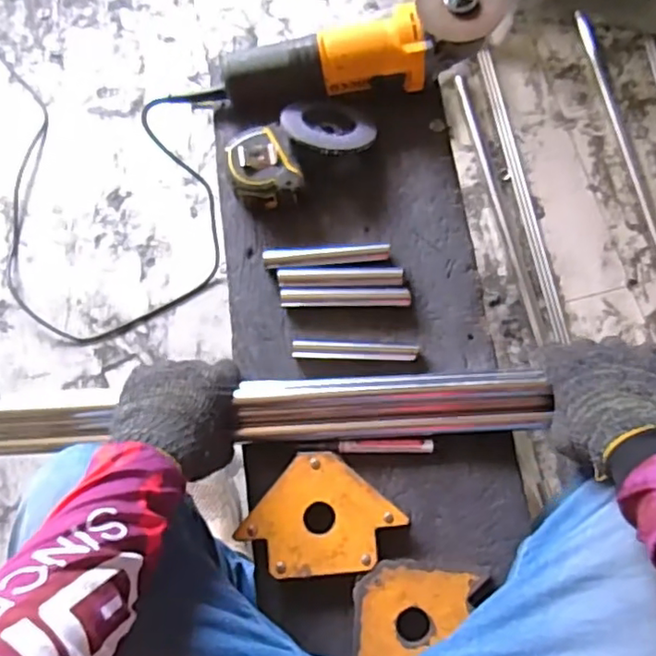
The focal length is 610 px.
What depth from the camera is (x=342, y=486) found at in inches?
21.01

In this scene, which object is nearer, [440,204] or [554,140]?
[440,204]

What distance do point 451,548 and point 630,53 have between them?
0.99 m

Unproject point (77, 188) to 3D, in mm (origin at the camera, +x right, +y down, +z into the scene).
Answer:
(-444, -246, 1094)

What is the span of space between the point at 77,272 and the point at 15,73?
42.2cm

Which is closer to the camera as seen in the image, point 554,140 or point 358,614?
point 358,614

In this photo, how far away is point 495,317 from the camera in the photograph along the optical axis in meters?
0.99

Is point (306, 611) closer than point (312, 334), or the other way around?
point (306, 611)

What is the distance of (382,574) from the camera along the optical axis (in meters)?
0.51

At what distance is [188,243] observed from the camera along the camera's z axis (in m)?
1.06

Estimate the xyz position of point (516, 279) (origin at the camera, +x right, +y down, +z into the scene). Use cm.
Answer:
(31.2, -8.0, 99.9)

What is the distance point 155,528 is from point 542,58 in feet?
3.48

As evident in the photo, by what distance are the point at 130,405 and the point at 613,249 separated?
838 millimetres

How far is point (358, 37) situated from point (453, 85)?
0.54m

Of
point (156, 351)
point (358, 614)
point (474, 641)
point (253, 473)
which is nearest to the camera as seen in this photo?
point (474, 641)

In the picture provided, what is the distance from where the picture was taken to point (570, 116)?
107.6 cm

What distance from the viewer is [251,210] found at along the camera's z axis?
62.8 centimetres

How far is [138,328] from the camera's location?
1021mm

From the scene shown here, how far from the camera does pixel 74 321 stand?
1027mm

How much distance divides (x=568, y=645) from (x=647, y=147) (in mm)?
918

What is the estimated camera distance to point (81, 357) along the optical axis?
39.90 inches

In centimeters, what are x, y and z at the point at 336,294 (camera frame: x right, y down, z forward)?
(0.9, -3.3, 59.4)

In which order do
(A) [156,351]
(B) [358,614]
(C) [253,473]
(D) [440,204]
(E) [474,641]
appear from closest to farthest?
(E) [474,641], (B) [358,614], (C) [253,473], (D) [440,204], (A) [156,351]
